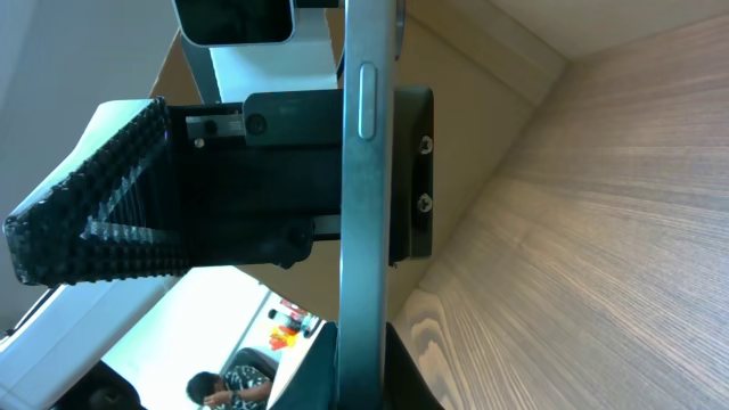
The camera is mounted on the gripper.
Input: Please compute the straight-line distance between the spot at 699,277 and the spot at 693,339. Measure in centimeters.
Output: 5.6 cm
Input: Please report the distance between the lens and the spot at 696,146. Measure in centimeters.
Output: 38.6 cm
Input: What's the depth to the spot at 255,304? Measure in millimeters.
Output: 2462 mm
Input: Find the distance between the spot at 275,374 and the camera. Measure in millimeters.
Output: 2379 mm
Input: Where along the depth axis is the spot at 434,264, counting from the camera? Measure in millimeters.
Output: 833 mm
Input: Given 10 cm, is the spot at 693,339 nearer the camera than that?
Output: Nope
